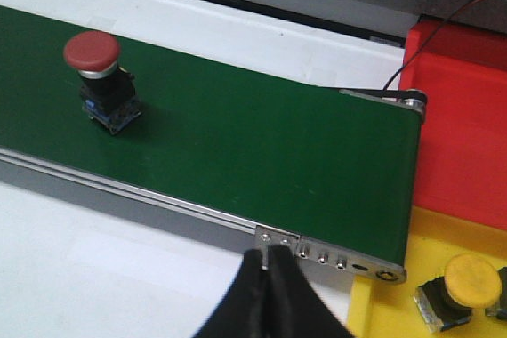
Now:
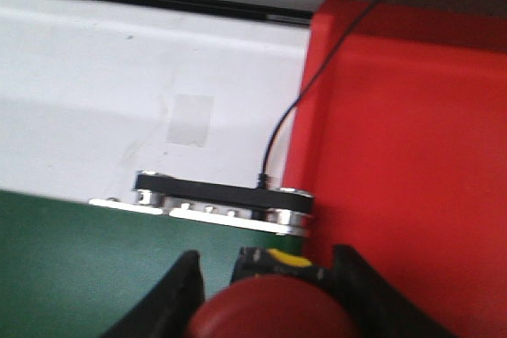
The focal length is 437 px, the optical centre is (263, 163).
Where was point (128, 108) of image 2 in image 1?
[279, 69]
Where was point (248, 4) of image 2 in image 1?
[359, 28]
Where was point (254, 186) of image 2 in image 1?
hidden
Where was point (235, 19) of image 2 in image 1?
[349, 36]
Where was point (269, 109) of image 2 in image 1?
[373, 82]
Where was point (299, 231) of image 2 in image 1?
[420, 110]
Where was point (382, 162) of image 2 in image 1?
[451, 119]
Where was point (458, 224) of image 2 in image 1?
[505, 159]
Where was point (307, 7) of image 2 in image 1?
[398, 33]
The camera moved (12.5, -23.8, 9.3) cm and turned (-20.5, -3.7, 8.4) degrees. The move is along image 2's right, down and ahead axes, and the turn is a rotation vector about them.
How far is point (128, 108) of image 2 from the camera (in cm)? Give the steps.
Same point in image 1: (279, 69)
Lens distortion: small
Corrected for the turn = (279, 69) rotated by (20.5, 3.7, -8.4) degrees = (283, -121)
Parallax in y = -121 - 108 = -229 px
Pixels from centre = -121 - 163 = -284 px
Depth = (focal length * move down - pixels from centre * move ahead) / parallax = (437 * (-23.8) - (-284) * 9.3) / (-229) = (-10400.6 - (-2641.2)) / (-229) = -7759.4 / (-229) = 33.9 cm
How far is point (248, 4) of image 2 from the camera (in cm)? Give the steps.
Same point in image 1: (359, 28)
Lens distortion: small
Corrected for the turn = (359, 28) rotated by (20.5, 3.7, -8.4) degrees = (374, -198)
Parallax in y = -198 - 4 = -202 px
Pixels from centre = -198 - 163 = -361 px
Depth = (focal length * move down - pixels from centre * move ahead) / parallax = (437 * (-23.8) - (-361) * 9.3) / (-202) = (-10400.6 - (-3357.3)) / (-202) = -7043.3 / (-202) = 34.9 cm
